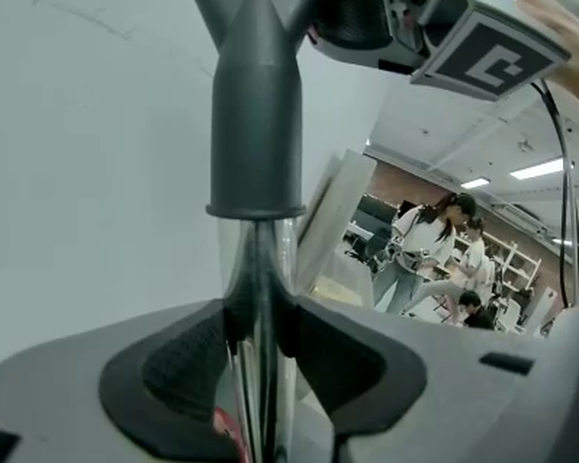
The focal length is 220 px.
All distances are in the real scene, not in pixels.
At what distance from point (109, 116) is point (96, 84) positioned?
0.033 meters

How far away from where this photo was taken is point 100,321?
9.71 inches

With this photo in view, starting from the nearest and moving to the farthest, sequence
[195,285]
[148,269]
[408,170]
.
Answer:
[148,269] → [195,285] → [408,170]

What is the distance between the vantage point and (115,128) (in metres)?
0.155

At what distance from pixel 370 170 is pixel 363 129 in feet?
1.976

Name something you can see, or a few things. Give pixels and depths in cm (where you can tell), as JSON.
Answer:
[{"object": "grey nozzle", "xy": [259, 47], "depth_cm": 6.8}, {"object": "shiny metal wand", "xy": [259, 322]}]

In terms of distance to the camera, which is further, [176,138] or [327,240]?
[327,240]

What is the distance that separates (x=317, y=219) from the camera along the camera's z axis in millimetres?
910

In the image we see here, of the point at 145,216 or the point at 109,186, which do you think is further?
the point at 145,216

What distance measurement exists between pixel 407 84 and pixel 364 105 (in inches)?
88.13

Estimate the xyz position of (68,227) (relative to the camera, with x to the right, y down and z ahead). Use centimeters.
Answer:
(-21.9, 0.4, 15.8)

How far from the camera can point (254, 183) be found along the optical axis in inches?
3.20

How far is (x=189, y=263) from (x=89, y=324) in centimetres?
19.2

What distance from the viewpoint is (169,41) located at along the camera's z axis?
0.148 m

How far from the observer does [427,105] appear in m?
2.621

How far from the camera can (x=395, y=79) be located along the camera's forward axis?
7.815 feet

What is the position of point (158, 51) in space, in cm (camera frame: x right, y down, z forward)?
(-12.5, -17.3, 14.6)

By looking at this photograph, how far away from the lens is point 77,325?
0.211m
